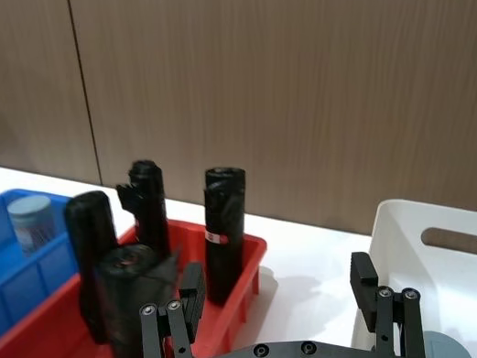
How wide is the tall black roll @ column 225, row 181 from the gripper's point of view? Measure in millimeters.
41 mm
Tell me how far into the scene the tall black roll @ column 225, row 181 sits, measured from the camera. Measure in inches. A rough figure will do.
Close to 15 in.
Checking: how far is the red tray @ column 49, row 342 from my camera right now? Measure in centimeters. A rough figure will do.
It's roughly 34 cm from the lens.
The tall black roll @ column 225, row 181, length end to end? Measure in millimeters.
Around 161 mm, longest side.
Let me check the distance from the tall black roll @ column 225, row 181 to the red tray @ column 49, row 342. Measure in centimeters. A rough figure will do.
Somewhere around 23 cm.
